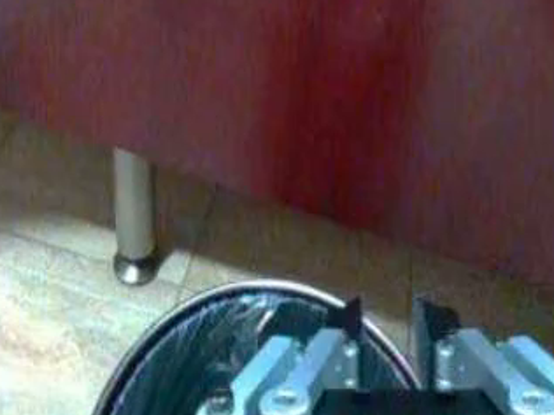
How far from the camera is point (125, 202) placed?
694 millimetres

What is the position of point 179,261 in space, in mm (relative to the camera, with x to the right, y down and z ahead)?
(-125, 52, 786)

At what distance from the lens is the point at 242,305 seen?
17.01 inches

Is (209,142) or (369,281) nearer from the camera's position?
(209,142)

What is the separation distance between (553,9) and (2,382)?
622 mm

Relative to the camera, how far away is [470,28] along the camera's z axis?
44.8 cm

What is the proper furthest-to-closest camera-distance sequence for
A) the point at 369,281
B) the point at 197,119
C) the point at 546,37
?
the point at 369,281 > the point at 197,119 > the point at 546,37

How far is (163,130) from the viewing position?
1.900 ft

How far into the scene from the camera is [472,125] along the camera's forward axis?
1.629ft

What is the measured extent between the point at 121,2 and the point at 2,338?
0.348 meters

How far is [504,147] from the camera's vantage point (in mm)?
502

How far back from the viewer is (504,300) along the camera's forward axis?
815mm

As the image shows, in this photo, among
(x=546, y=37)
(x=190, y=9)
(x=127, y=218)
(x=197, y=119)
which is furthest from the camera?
(x=127, y=218)

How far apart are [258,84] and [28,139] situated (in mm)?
487

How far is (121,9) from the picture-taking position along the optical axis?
517mm

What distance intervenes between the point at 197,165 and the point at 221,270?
0.713ft

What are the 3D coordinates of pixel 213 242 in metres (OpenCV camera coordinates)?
(-0.085, 0.035, 0.813)

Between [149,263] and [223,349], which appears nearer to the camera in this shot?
[223,349]

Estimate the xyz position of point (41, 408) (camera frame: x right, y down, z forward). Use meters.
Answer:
(-0.245, 0.157, 0.657)

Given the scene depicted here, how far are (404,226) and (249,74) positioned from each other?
19.6 cm

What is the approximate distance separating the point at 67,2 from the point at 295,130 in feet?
0.718

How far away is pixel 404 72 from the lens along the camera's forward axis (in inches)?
19.11
